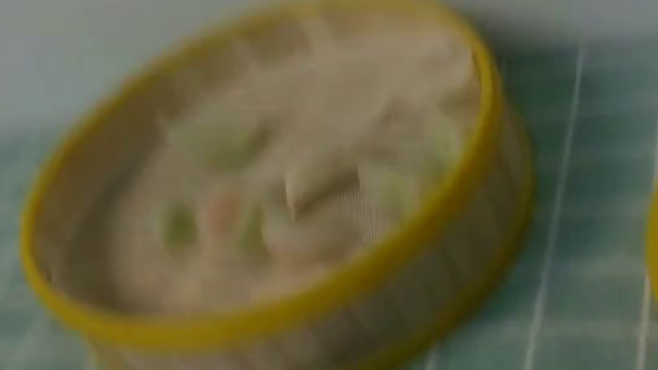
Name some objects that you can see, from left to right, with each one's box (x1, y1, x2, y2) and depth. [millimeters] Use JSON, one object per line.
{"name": "green dumpling", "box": [154, 201, 199, 256], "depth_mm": 596}
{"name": "green dumpling", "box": [232, 203, 266, 262], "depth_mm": 552}
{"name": "beige dumpling", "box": [249, 263, 332, 303], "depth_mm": 539}
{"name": "beige dumpling", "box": [263, 210, 361, 268], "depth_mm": 543}
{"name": "beige dumpling", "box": [399, 38, 479, 109], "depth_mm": 578}
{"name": "green dumpling", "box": [424, 110, 466, 179], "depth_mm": 532}

